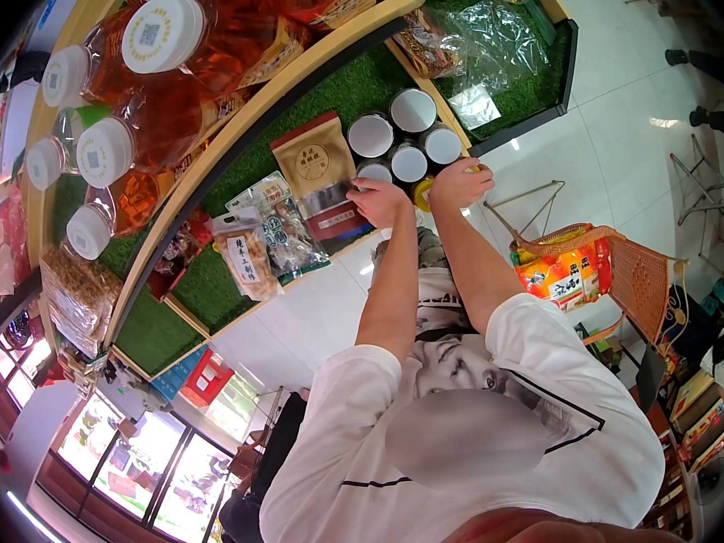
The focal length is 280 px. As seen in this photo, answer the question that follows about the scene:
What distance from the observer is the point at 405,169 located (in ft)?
1.687

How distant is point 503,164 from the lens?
47.83 inches

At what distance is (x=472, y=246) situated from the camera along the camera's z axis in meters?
0.373

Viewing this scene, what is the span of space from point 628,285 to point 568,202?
0.598 metres

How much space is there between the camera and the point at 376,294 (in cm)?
38.7

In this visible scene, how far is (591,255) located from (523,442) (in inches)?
37.30

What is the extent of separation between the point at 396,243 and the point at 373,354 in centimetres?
20.2

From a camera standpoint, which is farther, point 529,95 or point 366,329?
point 529,95

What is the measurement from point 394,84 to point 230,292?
86.2cm

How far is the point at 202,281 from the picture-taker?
90.8 centimetres

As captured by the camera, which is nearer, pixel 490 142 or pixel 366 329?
pixel 366 329

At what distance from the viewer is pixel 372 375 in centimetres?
28.8

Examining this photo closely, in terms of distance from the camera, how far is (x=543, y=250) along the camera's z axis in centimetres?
74.9

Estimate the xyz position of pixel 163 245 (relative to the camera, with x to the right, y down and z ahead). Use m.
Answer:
(-0.355, -0.047, 0.401)

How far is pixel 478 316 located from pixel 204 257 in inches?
34.37

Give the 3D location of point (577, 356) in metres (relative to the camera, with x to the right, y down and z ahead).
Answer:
(0.212, 0.084, 0.202)

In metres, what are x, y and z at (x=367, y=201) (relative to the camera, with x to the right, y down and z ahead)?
(0.011, -0.138, 0.541)

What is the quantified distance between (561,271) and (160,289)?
1.510m

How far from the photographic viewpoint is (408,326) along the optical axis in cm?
36.1

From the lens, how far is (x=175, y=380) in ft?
5.364
